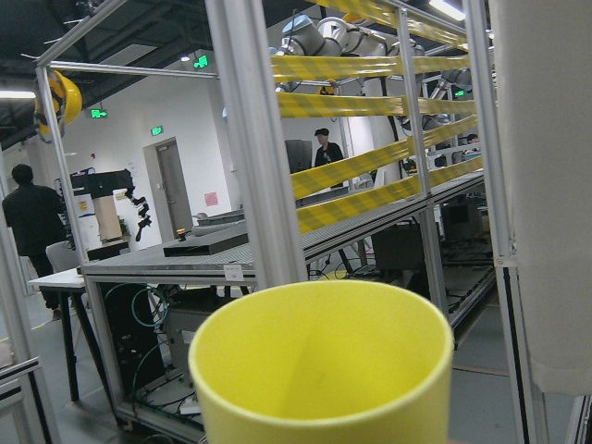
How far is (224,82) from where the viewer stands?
32.6 cm

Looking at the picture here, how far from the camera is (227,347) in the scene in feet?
0.435

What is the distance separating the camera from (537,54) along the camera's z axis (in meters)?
0.718

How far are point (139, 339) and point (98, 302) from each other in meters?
0.323

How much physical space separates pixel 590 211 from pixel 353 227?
2.870 ft

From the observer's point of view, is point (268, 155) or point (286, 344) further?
point (268, 155)

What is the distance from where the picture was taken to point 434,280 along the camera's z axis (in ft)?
7.028

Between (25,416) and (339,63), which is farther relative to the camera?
(339,63)

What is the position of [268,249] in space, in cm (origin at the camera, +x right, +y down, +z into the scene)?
(-2.0, 1.9, 32.2)

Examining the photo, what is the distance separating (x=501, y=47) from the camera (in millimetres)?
756

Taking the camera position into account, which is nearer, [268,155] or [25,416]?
[268,155]

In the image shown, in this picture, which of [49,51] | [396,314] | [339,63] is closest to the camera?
[396,314]

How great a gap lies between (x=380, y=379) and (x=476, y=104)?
0.772 m

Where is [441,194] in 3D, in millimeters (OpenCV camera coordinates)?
(748, -149, 2206)

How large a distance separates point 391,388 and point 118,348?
2.175 meters

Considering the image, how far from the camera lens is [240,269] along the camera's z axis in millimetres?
1278

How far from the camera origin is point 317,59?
1.537 meters

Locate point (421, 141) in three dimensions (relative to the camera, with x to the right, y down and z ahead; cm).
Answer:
(61.2, -40.0, 209.8)

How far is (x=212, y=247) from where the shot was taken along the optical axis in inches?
61.85

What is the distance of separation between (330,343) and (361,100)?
171.8cm

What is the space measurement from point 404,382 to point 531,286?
29.39 inches

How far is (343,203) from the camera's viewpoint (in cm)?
160.0

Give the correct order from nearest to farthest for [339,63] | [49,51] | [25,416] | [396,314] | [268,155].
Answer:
1. [396,314]
2. [268,155]
3. [25,416]
4. [339,63]
5. [49,51]
